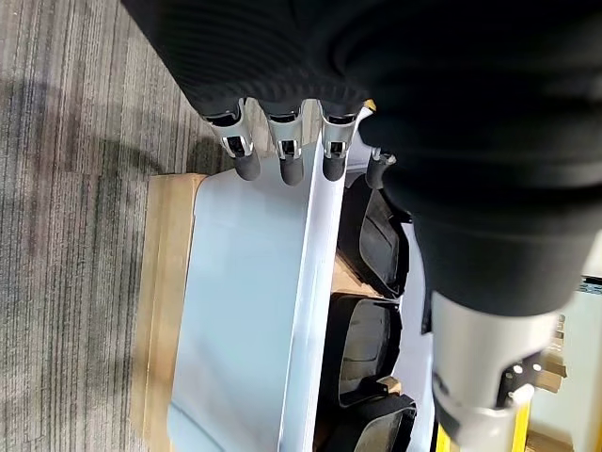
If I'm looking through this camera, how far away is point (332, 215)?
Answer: 0.257 m or so.
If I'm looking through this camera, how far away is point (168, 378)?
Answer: 0.461 m or so.
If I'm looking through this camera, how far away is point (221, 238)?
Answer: 0.391 m or so.
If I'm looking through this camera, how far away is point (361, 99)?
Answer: 0.094 m or so.
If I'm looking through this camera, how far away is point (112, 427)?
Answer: 0.485 m or so.
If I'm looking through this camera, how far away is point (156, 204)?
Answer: 0.490 m or so.
